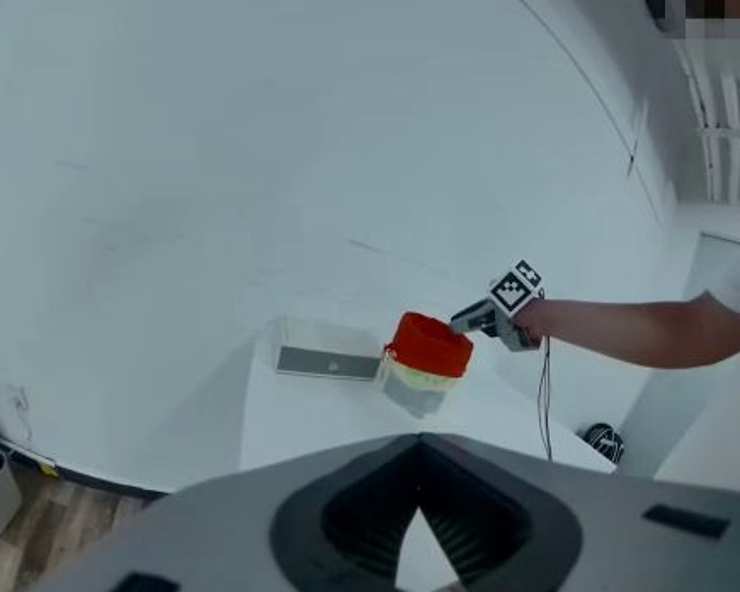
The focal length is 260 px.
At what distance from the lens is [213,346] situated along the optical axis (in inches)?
23.91

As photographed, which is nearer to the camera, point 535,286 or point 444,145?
point 535,286

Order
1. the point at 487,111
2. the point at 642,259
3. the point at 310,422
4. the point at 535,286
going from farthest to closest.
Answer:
1. the point at 642,259
2. the point at 487,111
3. the point at 310,422
4. the point at 535,286

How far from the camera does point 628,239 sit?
1036 millimetres

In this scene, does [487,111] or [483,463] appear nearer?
[483,463]

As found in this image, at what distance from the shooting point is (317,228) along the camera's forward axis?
0.612m

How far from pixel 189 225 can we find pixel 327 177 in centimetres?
32.7

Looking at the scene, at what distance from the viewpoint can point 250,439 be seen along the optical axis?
338 mm

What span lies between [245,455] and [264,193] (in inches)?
20.15

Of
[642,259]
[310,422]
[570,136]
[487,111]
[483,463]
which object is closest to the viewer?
[483,463]

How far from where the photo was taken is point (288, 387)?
491 mm

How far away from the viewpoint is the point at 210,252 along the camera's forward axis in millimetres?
555

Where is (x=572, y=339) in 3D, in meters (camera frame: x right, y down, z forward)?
(0.337, 0.071, 0.344)

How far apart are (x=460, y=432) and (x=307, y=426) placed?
12.72 inches

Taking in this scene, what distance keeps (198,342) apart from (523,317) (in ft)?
2.390

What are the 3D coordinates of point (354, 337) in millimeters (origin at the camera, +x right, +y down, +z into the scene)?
(-40, 106, 655)

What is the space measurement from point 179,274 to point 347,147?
0.486 m

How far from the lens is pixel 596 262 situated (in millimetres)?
979

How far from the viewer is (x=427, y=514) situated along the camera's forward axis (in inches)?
3.43

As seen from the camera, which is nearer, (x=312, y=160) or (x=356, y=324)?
(x=312, y=160)

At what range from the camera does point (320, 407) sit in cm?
46.3

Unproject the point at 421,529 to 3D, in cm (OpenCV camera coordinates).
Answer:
(5.3, 29.9, 24.9)

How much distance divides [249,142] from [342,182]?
23.1 cm
